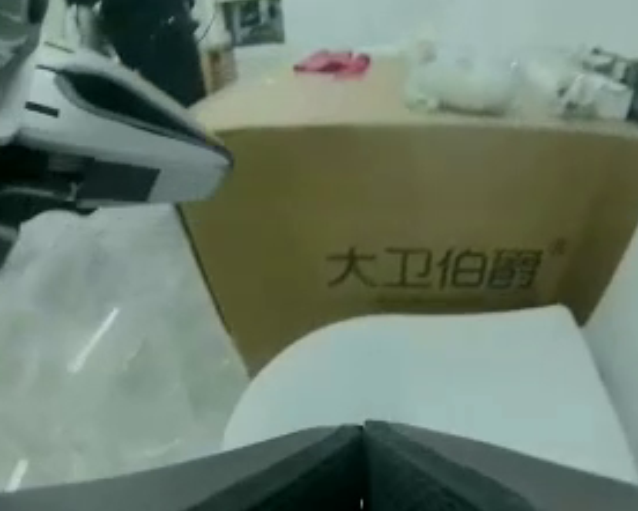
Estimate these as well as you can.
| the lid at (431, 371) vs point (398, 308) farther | point (398, 308) |
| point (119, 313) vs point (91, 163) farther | point (119, 313) |
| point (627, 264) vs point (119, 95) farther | point (627, 264) |
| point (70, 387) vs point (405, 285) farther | point (70, 387) |
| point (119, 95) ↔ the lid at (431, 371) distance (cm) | 40.3 |
